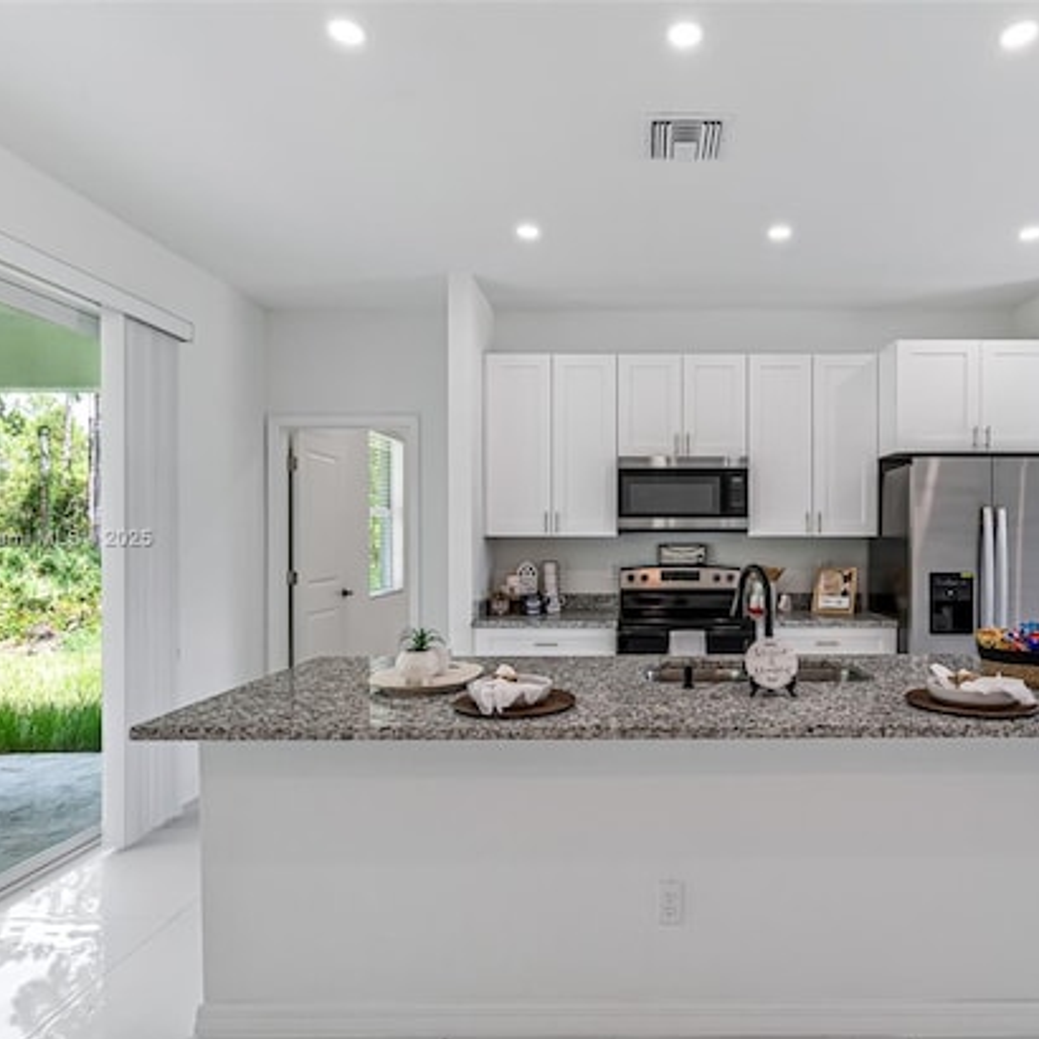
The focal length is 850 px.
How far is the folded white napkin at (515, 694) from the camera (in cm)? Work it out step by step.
Edge pixels: (467, 694), (553, 685)
Real size ≈ 21.5 cm
Size in pixels = √((553 − 467)² + (694 − 685)²) = 86 px
Depth = focal length × real size / size in pixels = 850 × 21.5 / 86 = 212.5 cm
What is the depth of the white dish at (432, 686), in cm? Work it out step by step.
Edge pixels: (367, 681), (482, 672)
Real size ≈ 31.9 cm
Size in pixels = √((482 − 367)² + (681 − 672)²) = 115 px
Depth = focal length × real size / size in pixels = 850 × 31.9 / 115 = 235.8 cm
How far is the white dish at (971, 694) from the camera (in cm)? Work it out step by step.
Edge pixels: (927, 693), (1019, 701)
Real size ≈ 22.7 cm
Size in pixels = √((1019 − 927)² + (701 − 693)²) = 92 px
Depth = focal length × real size / size in pixels = 850 × 22.7 / 92 = 209.7 cm
